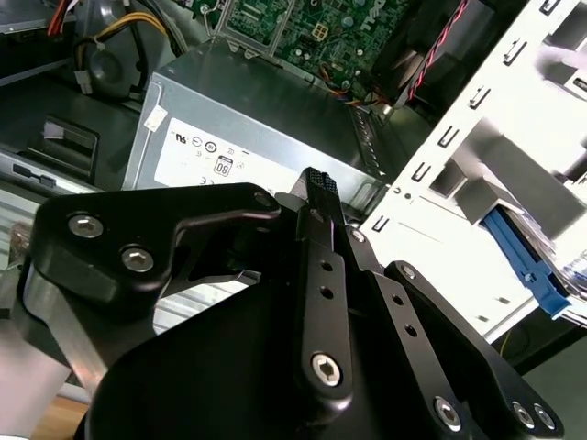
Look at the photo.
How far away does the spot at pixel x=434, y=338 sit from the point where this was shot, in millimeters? 103
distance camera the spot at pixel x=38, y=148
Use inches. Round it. 8
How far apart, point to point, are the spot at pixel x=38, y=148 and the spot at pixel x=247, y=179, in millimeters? 123
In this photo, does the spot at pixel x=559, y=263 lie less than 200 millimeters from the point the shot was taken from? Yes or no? No.
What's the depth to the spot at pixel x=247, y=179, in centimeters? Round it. 21
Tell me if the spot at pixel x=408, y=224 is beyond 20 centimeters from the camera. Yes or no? Yes.
